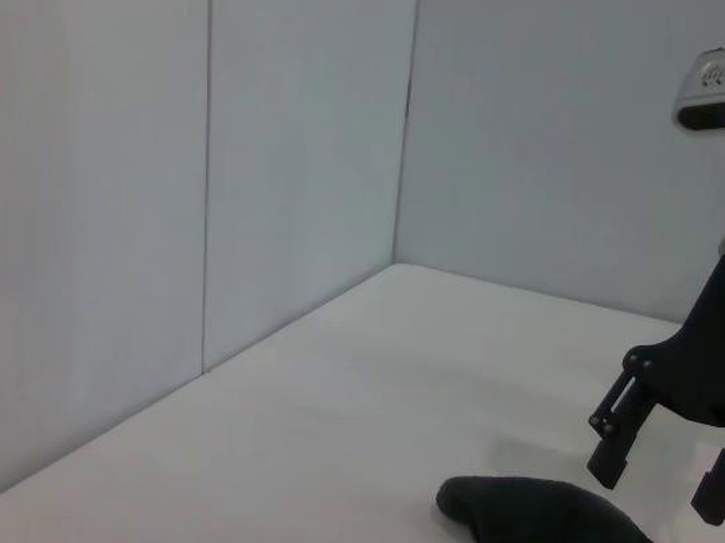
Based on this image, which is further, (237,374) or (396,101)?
(396,101)

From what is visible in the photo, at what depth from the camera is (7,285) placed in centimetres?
48.6

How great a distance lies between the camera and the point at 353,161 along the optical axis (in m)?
0.857

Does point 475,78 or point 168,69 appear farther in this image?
point 475,78

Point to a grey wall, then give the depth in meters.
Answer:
(182,133), 0.594 meters

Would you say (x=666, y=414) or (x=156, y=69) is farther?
(x=666, y=414)

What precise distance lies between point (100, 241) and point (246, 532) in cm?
21.3

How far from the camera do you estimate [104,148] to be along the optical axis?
0.528 metres

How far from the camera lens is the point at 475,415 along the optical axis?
0.671 metres

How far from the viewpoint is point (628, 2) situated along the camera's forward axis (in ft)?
2.708

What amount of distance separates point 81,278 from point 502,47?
0.545 meters

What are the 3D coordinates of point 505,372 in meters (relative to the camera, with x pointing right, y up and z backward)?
(0.129, -0.092, -0.753)

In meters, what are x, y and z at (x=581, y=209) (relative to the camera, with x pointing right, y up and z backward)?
(0.240, 0.069, -0.910)

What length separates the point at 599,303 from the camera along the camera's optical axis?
93.7cm

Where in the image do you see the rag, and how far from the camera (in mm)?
[544, 526], 504 mm

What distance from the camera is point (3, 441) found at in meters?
0.515

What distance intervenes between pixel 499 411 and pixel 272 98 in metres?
0.323

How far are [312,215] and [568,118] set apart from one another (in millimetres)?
300

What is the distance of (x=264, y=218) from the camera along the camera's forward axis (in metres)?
0.723
